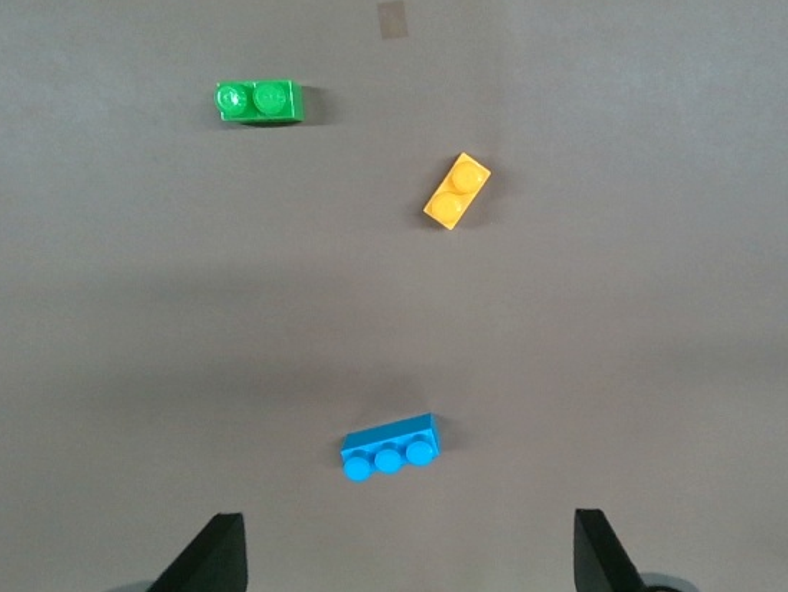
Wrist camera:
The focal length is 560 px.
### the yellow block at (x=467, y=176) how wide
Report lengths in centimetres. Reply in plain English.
For the yellow block at (x=467, y=176), the width is 3 cm.

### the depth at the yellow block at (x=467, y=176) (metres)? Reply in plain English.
The depth of the yellow block at (x=467, y=176) is 0.48 m.

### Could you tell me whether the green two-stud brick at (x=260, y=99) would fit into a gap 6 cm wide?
Yep.

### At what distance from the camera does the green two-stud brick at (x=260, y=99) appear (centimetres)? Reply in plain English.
In camera coordinates, the green two-stud brick at (x=260, y=99) has a depth of 46 cm.

